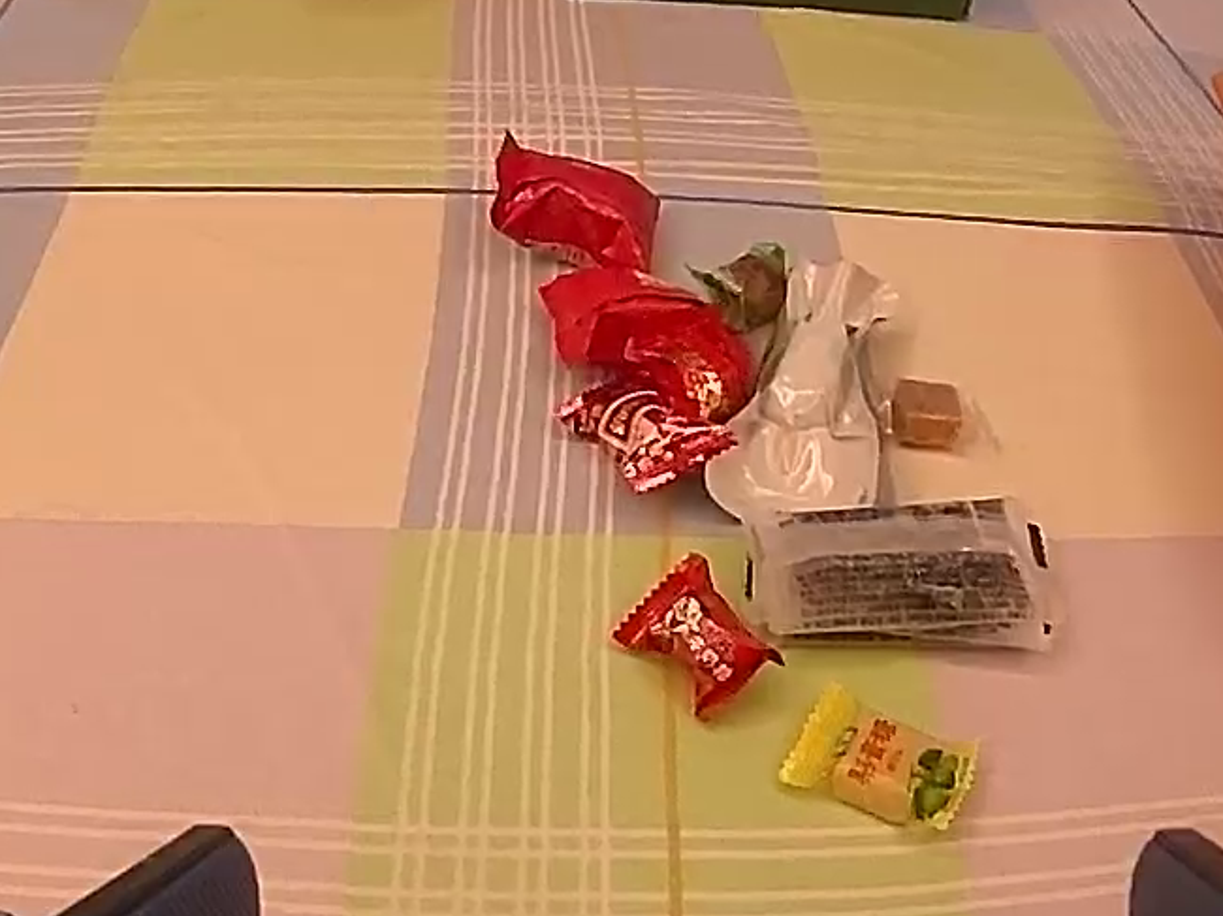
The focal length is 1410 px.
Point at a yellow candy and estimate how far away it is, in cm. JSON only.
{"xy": [881, 762], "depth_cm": 34.2}
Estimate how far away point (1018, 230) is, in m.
0.541
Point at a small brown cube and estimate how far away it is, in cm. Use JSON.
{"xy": [928, 414], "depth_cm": 43.9}
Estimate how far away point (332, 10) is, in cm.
60.9
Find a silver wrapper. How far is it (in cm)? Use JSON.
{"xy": [821, 367], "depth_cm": 43.2}
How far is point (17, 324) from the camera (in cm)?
43.9
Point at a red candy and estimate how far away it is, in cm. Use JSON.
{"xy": [698, 634], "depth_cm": 35.7}
